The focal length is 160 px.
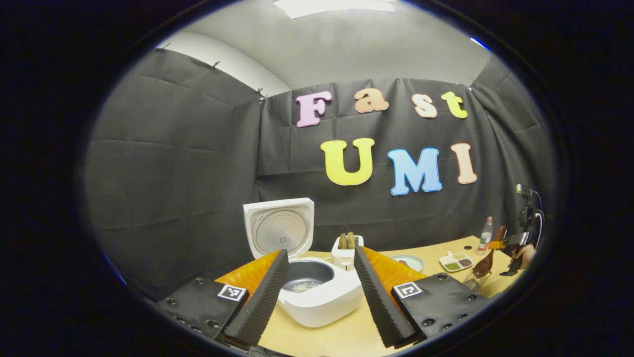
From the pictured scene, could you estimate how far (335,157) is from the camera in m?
1.061

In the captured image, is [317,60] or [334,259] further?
[317,60]

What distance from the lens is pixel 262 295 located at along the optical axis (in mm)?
70

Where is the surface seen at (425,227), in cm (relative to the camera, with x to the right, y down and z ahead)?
(72.3, 35.9, 83.8)

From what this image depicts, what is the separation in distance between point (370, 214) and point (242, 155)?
3.478ft

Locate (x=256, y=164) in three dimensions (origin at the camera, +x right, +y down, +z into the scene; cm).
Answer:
(-52.1, -15.3, 127.4)

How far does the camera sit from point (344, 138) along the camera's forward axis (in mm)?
1060

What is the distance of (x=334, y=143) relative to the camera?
3.533 feet

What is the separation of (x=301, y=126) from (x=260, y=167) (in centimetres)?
52.0

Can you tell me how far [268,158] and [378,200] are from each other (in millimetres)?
923

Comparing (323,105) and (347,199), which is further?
(323,105)

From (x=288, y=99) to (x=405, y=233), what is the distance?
1.583 metres

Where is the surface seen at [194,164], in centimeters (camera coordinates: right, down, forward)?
(-72.4, -10.5, 72.2)

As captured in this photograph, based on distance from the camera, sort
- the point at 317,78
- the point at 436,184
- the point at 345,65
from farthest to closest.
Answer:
the point at 317,78 → the point at 345,65 → the point at 436,184

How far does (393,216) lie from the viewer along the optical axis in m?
0.921

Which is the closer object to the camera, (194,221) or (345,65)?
(194,221)

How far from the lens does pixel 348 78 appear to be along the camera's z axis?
232.6 cm

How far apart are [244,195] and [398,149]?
1.159 meters

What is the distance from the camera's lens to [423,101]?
843 mm

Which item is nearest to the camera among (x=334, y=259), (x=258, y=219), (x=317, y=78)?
(x=258, y=219)

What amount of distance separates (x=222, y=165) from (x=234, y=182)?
170mm

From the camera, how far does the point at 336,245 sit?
0.708 m

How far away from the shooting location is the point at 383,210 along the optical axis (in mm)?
945
